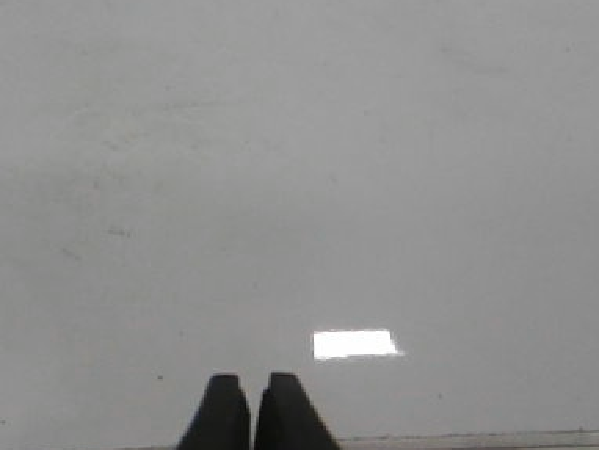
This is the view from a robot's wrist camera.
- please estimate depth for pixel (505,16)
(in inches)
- Close to 7.3 inches.
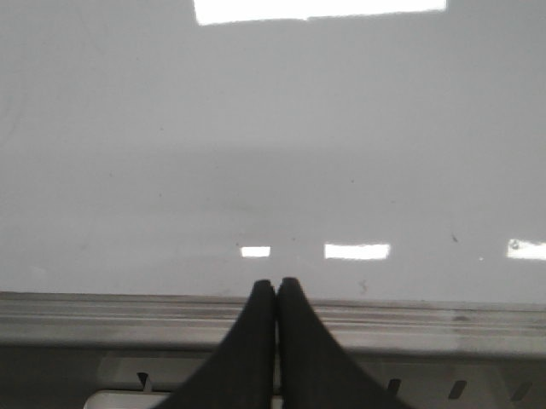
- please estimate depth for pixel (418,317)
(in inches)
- Close to 6.4 inches.
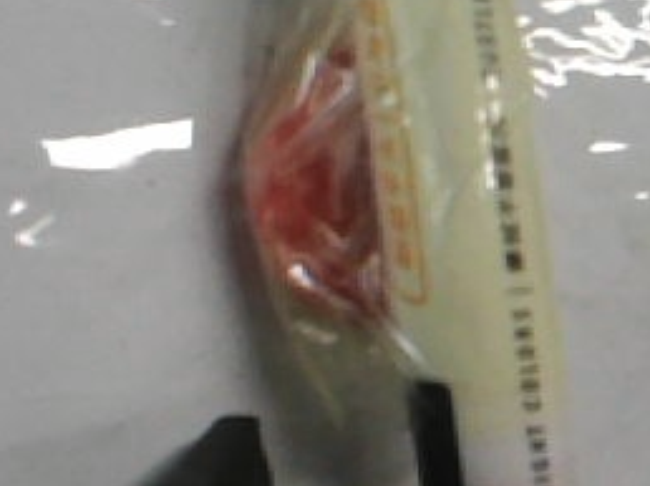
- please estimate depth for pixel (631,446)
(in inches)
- Close to 6.7 inches.
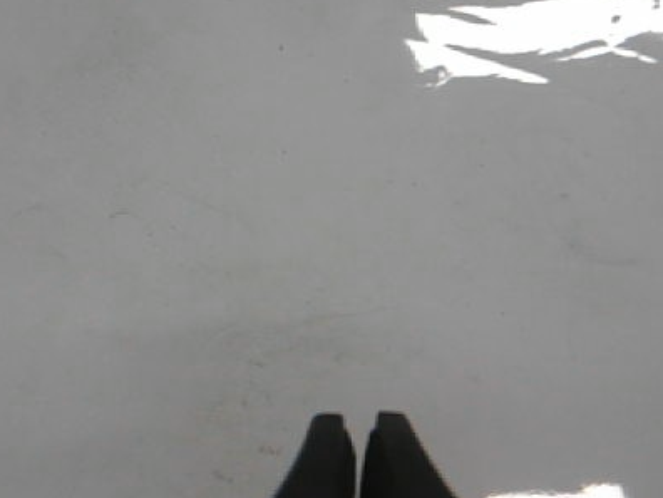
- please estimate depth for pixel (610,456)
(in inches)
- Close to 7.4 inches.
